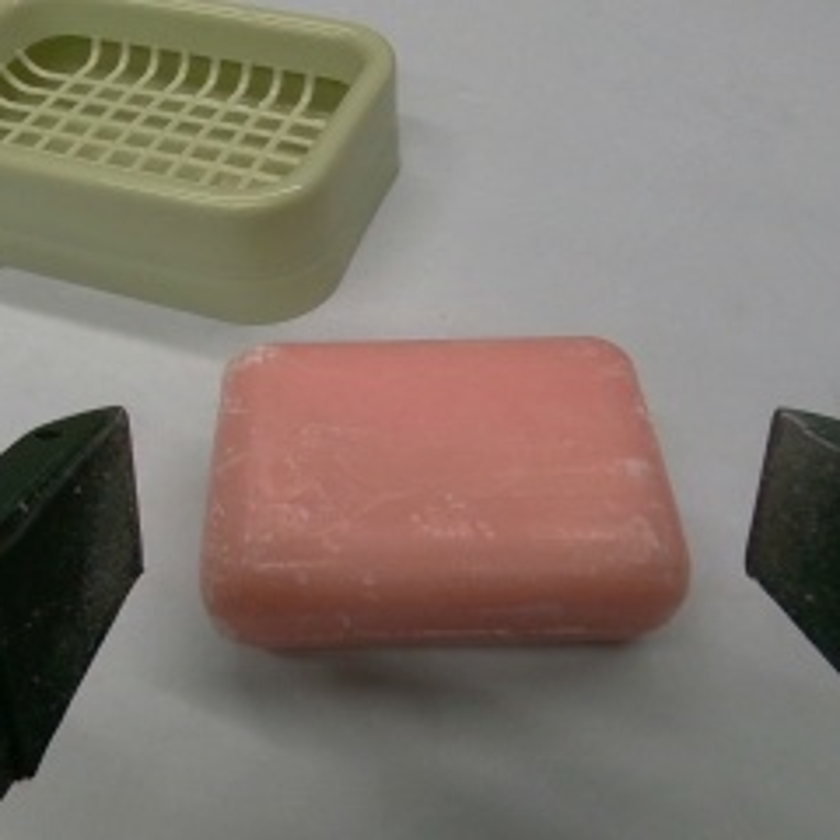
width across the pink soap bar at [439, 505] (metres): 0.052
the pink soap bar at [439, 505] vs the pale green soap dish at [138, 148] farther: pale green soap dish
